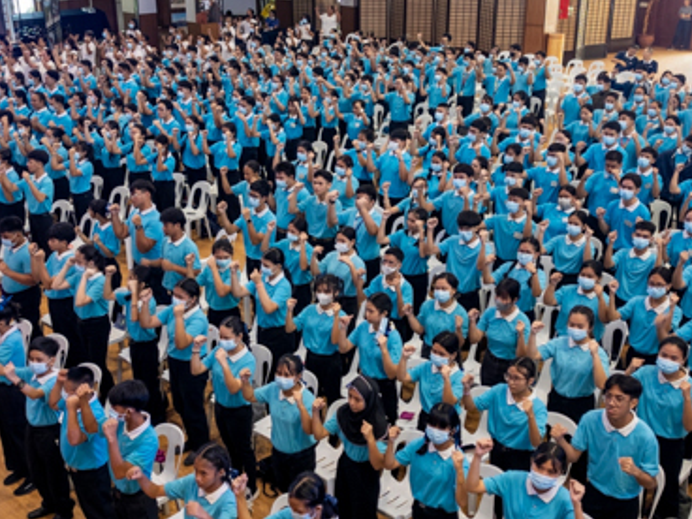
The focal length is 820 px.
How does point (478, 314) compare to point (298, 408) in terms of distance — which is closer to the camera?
point (298, 408)

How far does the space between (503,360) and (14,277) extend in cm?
405

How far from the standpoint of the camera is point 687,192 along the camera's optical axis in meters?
8.81

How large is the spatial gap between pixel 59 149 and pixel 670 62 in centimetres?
1756

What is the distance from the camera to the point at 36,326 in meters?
7.23

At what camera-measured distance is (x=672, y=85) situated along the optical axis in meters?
12.8

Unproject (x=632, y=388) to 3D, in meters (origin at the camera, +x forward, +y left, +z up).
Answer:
(4.29, -1.51, -0.68)

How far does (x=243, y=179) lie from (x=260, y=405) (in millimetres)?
4814

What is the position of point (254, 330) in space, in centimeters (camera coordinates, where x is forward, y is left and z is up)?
(698, 78, -60)

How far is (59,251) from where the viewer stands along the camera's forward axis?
6439 millimetres

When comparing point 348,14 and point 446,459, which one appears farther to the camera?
point 348,14

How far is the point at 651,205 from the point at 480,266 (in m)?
3.45

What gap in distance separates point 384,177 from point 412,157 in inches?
28.8

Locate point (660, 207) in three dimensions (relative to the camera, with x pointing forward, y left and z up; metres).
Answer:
(9.16, -3.53, 0.58)

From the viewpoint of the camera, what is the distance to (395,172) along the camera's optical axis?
9.16 meters

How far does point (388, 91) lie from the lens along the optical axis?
13.6 m

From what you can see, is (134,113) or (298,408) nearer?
(298,408)

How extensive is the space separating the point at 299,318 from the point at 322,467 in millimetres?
1059

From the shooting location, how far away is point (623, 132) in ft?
33.4

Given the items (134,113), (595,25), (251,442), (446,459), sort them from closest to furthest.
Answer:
(446,459) < (251,442) < (134,113) < (595,25)

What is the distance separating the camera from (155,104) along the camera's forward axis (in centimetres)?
1235

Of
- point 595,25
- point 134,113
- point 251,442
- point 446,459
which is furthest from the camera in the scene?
point 595,25

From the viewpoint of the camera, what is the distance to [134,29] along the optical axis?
65.0 feet
